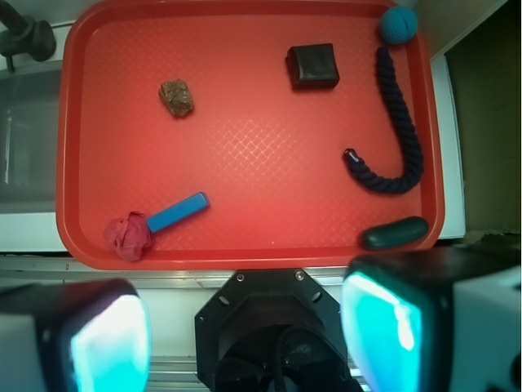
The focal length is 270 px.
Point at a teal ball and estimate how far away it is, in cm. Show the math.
Location: (399, 25)
Edge pixels: (380, 25), (418, 25)
Size in pixels = 418 - 380 = 38 px
Actual size ≈ 4.3 cm
Distance = focal length * actual size / size in pixels = 270 * 4.3 / 38 = 30.6 cm
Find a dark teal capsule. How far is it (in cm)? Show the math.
Location: (395, 233)
Edge pixels: (361, 244), (428, 225)
Size in pixels = sqrt((428 - 361)^2 + (244 - 225)^2) = 70 px
Actual size ≈ 7.6 cm
Distance = focal length * actual size / size in pixels = 270 * 7.6 / 70 = 29.3 cm
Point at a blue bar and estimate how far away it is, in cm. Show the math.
Location: (178, 213)
Edge pixels: (148, 227), (206, 198)
Size in pixels = sqrt((206 - 148)^2 + (227 - 198)^2) = 65 px
Actual size ≈ 6.6 cm
Distance = focal length * actual size / size in pixels = 270 * 6.6 / 65 = 27.4 cm
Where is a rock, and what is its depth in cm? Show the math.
Location: (176, 97)
Edge pixels: (169, 82), (185, 115)
Size in pixels = sqrt((185 - 169)^2 + (115 - 82)^2) = 37 px
Actual size ≈ 3.8 cm
Distance = focal length * actual size / size in pixels = 270 * 3.8 / 37 = 27.7 cm
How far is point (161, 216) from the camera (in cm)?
27.0
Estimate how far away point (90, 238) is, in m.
0.283
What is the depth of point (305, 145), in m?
0.295
